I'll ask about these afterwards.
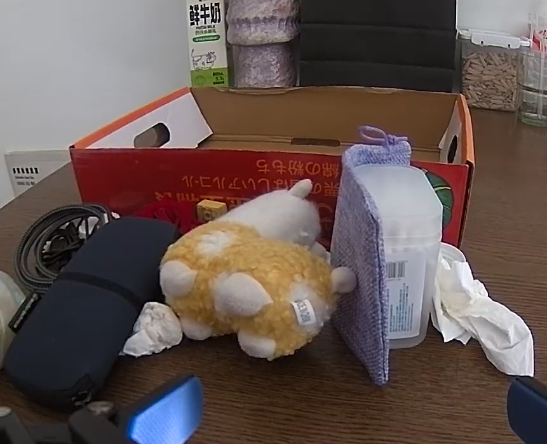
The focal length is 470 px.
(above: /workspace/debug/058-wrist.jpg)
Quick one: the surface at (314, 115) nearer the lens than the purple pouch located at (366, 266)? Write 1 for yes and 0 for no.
0

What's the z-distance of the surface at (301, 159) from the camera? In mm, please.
321

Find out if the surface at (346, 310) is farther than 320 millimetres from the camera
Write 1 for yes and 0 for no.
0

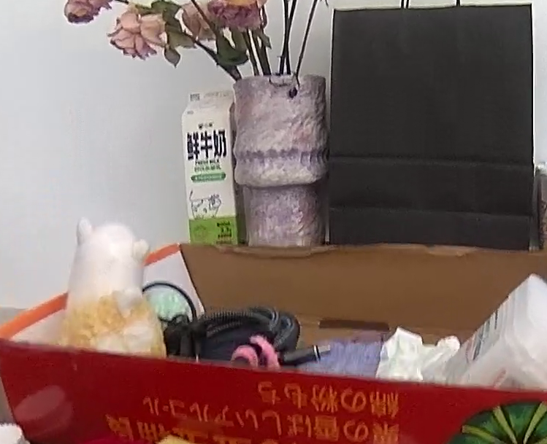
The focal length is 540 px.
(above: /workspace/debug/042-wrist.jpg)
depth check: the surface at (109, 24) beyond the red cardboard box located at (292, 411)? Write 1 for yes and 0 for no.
1

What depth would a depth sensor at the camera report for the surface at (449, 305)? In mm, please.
409

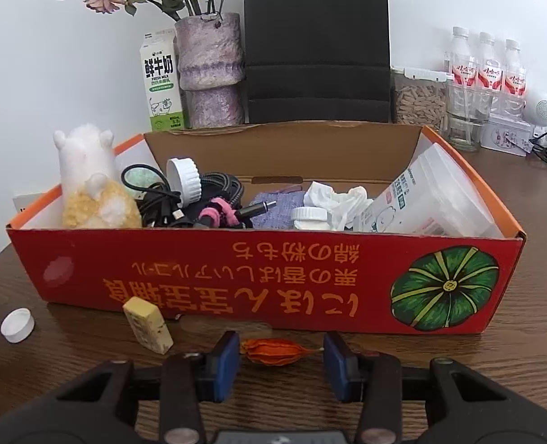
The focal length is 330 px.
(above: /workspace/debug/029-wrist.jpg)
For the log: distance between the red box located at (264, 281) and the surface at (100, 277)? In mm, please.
106

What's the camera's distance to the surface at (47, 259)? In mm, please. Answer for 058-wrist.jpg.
344

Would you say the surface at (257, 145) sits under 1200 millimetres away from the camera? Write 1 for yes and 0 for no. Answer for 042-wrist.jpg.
1

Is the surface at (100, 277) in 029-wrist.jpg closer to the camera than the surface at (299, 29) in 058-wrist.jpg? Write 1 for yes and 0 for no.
1

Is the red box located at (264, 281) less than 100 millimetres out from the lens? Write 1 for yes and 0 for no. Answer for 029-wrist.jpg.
0

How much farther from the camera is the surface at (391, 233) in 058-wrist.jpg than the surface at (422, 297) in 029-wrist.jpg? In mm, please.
63

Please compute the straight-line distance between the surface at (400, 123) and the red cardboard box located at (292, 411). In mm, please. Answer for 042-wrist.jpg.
505

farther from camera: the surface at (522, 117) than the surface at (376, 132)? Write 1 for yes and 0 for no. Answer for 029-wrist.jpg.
1

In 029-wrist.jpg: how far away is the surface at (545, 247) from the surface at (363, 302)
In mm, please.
225

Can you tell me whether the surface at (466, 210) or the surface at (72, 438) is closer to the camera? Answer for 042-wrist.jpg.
surface at (72, 438)

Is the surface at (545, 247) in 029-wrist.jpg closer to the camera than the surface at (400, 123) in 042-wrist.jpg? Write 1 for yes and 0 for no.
1

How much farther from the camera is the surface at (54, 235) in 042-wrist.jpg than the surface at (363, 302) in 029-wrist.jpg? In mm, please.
902

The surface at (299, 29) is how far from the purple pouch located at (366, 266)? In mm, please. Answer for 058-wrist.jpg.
689

